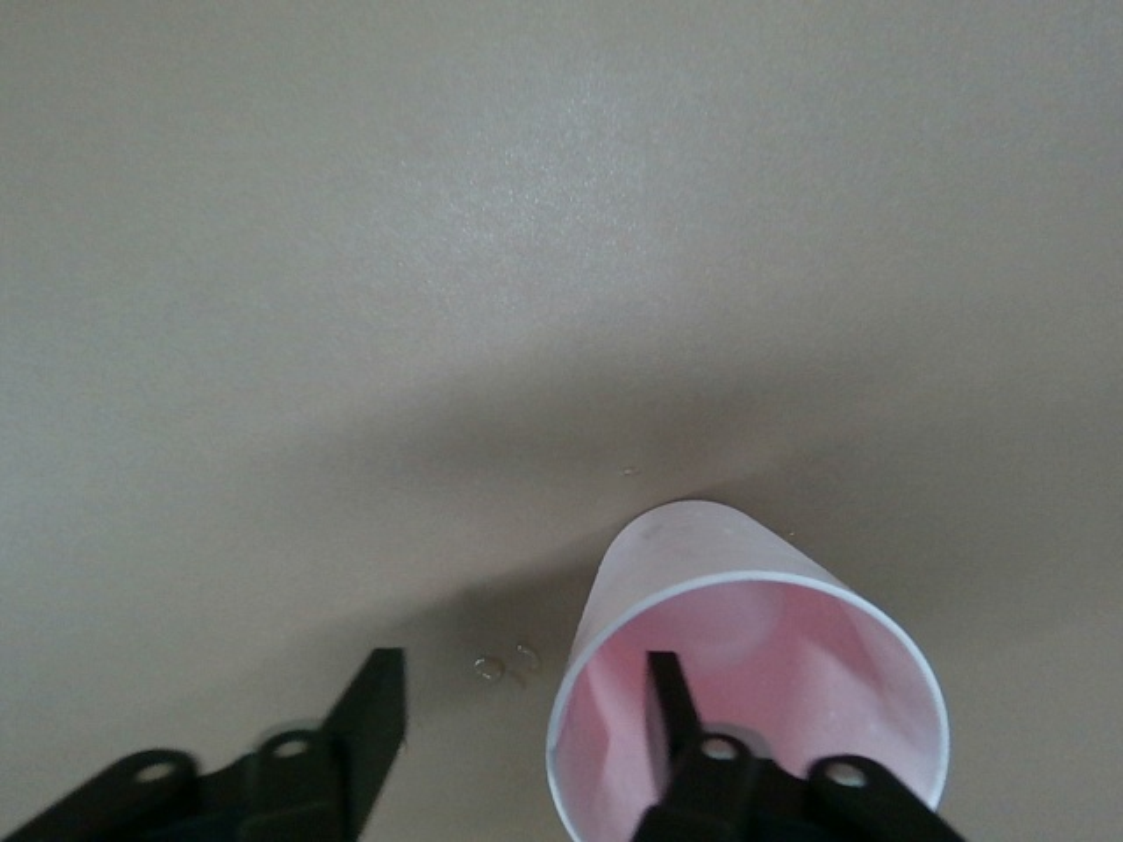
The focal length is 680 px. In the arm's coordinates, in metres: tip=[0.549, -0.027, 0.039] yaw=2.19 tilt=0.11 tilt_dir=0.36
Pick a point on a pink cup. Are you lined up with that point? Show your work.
Pink cup: at (793, 662)
Where the gripper would land: (537, 600)
Error right in the picture ~ 0.073 m
Error up in the picture ~ -0.009 m
Picture right, in the arm's axes = (cos(yaw), sin(yaw)) = (cos(2.19), sin(2.19)) = (-0.580, 0.814)
Picture up, in the arm's axes = (-sin(yaw), cos(yaw)) = (-0.814, -0.580)
Move = error right * picture right + error up * picture up = 0.073 * (-0.580, 0.814) + (-0.009) * (-0.814, -0.580) = (-0.035, 0.065) m
New position = tip + move = (0.549, -0.027) + (-0.035, 0.065) = (0.514, 0.038) m
Distance to move = sqrt((-0.035)**2 + 0.065**2) = 0.074 m
Lined up (within 0.02 m)? 0.074 >= 0.02, so no
